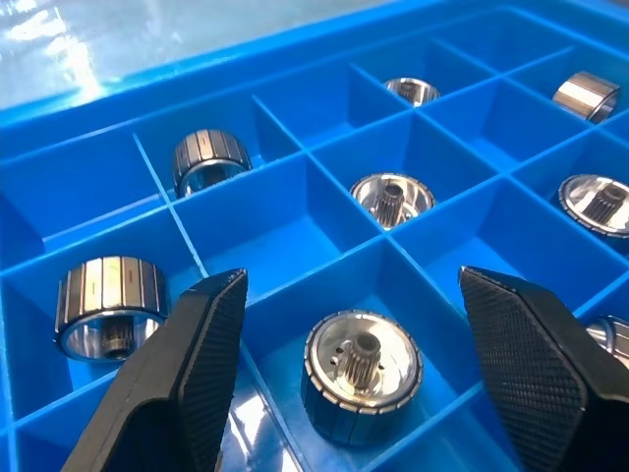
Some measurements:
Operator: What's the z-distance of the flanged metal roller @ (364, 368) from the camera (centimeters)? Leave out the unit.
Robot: 10.4
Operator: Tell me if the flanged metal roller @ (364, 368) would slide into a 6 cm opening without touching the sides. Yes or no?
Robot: Yes.
